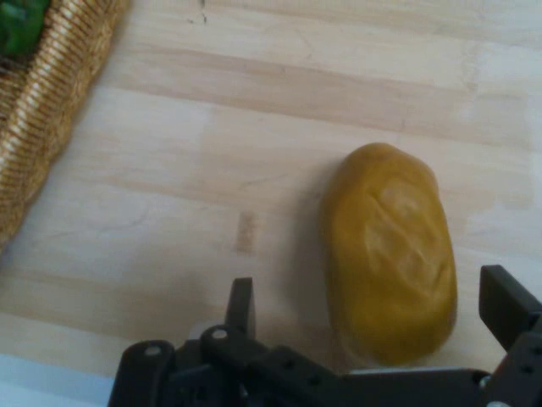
<question>is the potato at [390, 273] over 6.6 cm wide</question>
<answer>No</answer>
<question>Need the potato at [390, 273]'s length. In centimetres, please. Roughly is fine.</question>
<answer>8</answer>
<question>Could you work out the distance between the green pepper at [21, 16] and the potato at [390, 273]? In centimetres, please. Roughly is fine.</question>
<answer>19</answer>
<question>I'm trying to tell which is farther from the camera, the green pepper at [21, 16] or the potato at [390, 273].</question>
<answer>green pepper</answer>
